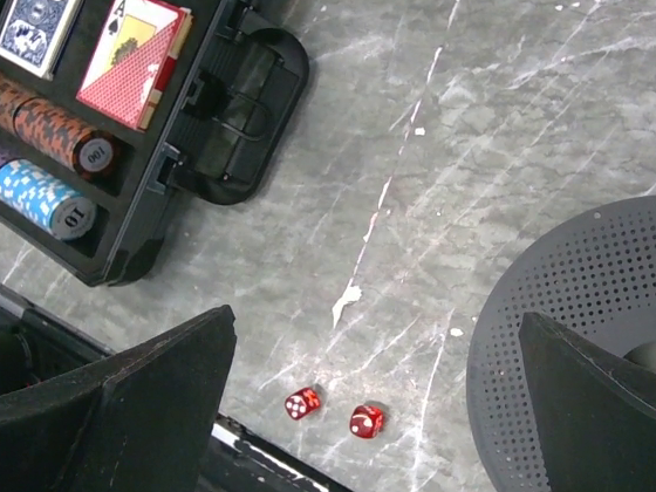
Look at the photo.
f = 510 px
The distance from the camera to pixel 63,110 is 0.419 m.
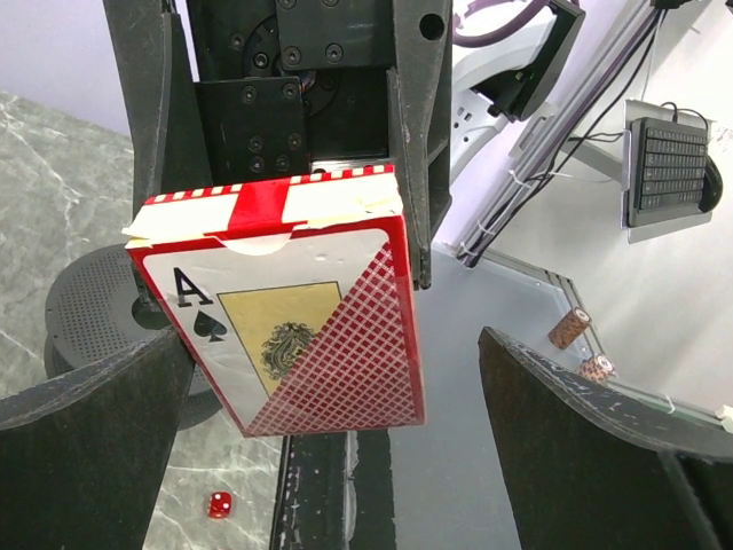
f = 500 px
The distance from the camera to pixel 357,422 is 0.161 m.
